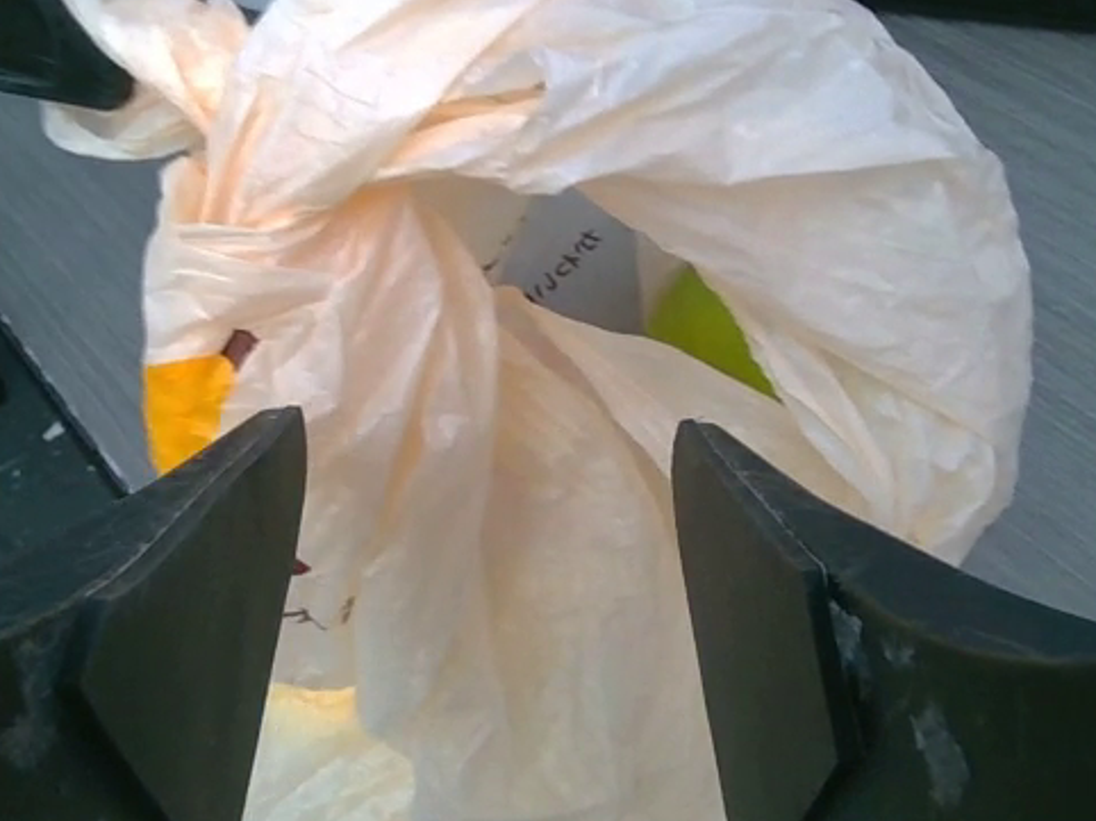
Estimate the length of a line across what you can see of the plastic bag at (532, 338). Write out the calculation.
True size ≈ 15.4 cm
Edge pixels: (153, 436), (1012, 215)
Size in the image = √((1012 - 153)² + (436 - 215)²) = 887 px
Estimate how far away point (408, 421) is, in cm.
16.8
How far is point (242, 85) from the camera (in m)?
0.159
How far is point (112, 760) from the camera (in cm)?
8.0
